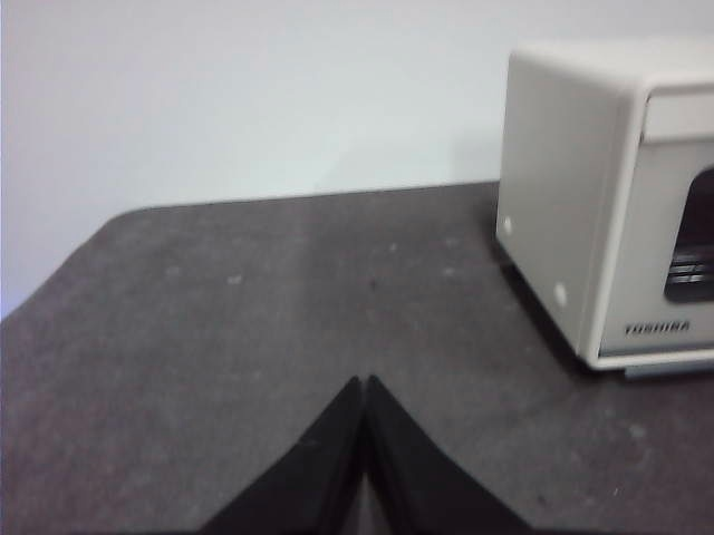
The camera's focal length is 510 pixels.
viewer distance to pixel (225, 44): 64.5 cm
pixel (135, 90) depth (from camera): 66.3 cm
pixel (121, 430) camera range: 34.2 cm
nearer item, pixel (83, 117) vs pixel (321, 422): Pixel (321, 422)
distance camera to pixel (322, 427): 9.5 cm
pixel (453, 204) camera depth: 67.5 cm
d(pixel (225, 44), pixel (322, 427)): 65.6 cm
